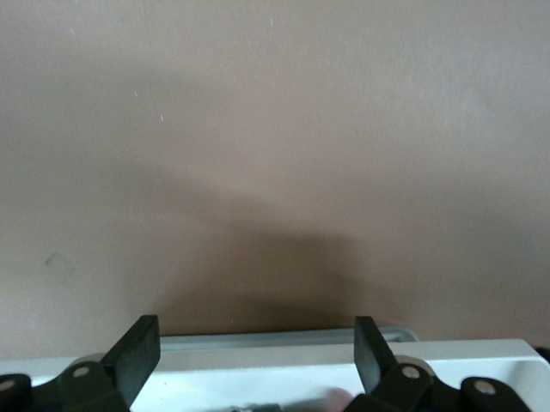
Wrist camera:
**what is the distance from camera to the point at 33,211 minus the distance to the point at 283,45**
Around 4.9 centimetres.

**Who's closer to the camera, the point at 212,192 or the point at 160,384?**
The point at 160,384.

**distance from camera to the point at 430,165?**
Around 27.2 centimetres.

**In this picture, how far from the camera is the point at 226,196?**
Around 28.5 centimetres.

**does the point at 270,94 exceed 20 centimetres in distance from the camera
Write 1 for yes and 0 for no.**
1

